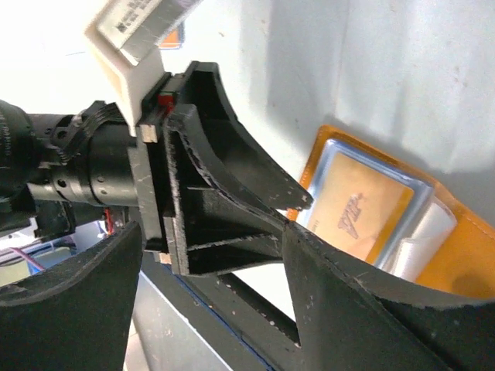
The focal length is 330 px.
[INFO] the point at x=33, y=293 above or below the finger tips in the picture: below
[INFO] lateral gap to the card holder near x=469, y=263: 14.5 cm to the right
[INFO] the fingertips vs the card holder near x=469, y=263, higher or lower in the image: higher
